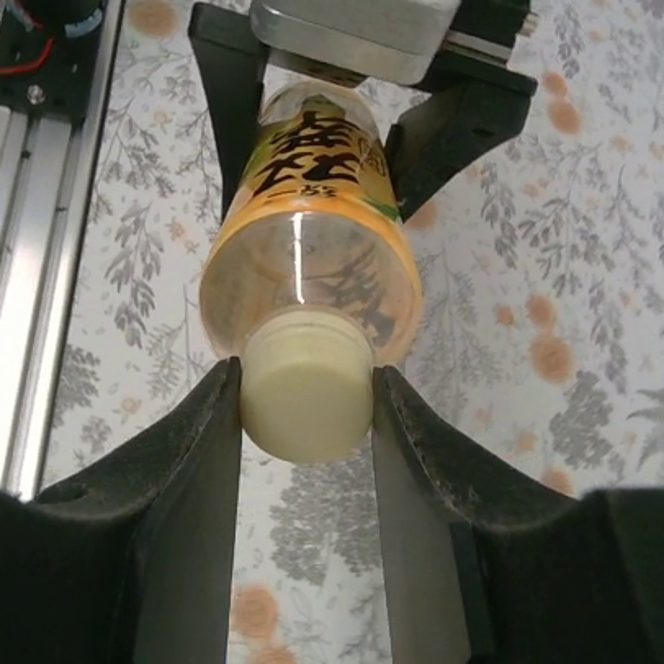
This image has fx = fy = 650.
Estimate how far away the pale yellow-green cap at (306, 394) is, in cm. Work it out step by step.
Physical size ~ 3.5 cm
Endpoints: (306, 306), (306, 463)
Size in the image = 463 - 306 = 157 px
Distance from the camera = focal length * physical size / size in the image = 650 * 3.5 / 157 = 14.5 cm
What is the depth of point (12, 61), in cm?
46.5
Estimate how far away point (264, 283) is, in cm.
16.3
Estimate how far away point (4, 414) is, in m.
0.39
